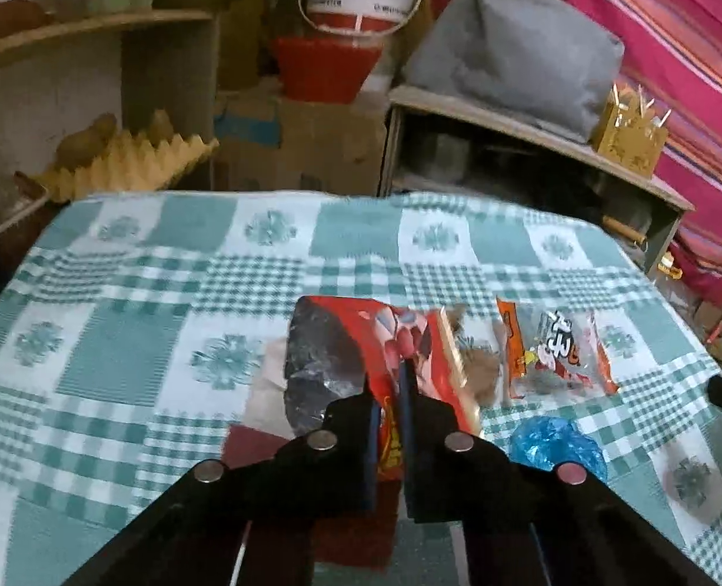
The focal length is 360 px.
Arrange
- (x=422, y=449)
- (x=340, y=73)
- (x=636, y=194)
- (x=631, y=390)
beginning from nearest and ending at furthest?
1. (x=422, y=449)
2. (x=631, y=390)
3. (x=340, y=73)
4. (x=636, y=194)

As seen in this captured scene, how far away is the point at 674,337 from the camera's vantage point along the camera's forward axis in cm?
28.1

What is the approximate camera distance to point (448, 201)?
0.381 meters

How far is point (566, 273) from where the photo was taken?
347mm

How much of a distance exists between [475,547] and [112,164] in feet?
2.337

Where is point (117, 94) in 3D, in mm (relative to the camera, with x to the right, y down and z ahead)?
(-561, -436, 593)

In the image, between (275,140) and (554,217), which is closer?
(554,217)

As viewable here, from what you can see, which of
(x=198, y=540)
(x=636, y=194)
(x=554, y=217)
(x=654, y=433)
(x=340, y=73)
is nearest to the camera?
(x=198, y=540)

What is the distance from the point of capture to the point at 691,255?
1.001 m

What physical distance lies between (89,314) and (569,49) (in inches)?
36.26

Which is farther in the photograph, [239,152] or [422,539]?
[239,152]

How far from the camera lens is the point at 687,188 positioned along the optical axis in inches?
33.25

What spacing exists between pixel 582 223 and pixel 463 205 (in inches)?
8.00

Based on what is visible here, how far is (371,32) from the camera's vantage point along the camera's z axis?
0.709 metres

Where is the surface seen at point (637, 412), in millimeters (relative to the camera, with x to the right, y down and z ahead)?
(210, 96, 209)

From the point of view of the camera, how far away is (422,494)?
0.220 ft

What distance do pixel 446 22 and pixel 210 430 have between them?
94.0cm

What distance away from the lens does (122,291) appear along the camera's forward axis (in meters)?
0.241

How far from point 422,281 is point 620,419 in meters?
0.198

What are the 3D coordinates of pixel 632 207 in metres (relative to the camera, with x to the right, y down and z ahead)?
(0.698, -0.218, 0.727)

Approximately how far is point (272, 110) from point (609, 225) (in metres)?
0.755

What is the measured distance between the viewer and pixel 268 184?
2.302 ft
